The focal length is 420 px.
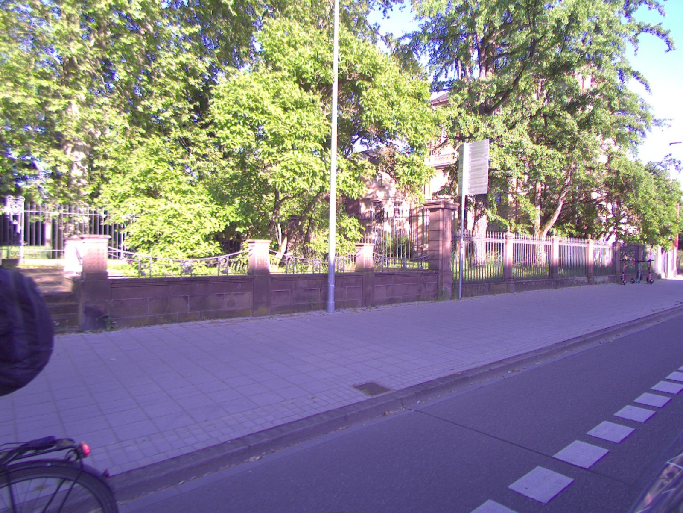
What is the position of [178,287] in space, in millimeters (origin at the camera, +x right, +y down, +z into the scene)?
(-2933, 533, 7611)

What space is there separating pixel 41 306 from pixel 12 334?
92 centimetres

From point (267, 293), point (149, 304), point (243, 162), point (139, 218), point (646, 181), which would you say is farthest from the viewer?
point (646, 181)

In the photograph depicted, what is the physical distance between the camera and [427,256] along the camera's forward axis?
13.1 meters

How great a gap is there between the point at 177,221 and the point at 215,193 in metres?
2.45

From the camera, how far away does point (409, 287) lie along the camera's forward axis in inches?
457

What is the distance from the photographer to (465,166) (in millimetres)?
12566

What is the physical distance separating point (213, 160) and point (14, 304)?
58.5 ft

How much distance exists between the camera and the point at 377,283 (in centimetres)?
1079

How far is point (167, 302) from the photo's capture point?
7.47m

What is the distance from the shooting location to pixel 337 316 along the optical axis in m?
8.69

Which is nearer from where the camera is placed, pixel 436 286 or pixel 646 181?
pixel 436 286

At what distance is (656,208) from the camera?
24.6 meters

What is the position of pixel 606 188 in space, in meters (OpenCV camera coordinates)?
(18.30, -4.49, 29.31)

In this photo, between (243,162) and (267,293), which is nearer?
(267,293)

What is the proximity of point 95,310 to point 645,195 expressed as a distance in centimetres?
2728

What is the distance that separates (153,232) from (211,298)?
13.5ft

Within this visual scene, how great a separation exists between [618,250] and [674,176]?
25.2ft

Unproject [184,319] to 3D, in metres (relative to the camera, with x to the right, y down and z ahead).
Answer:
(-2.84, 1.10, 7.65)

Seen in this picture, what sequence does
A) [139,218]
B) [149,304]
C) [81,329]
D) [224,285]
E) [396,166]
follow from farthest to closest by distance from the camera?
1. [396,166]
2. [139,218]
3. [224,285]
4. [149,304]
5. [81,329]

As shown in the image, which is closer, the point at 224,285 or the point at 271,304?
the point at 224,285

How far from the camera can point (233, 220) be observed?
1169cm

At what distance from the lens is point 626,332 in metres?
8.86
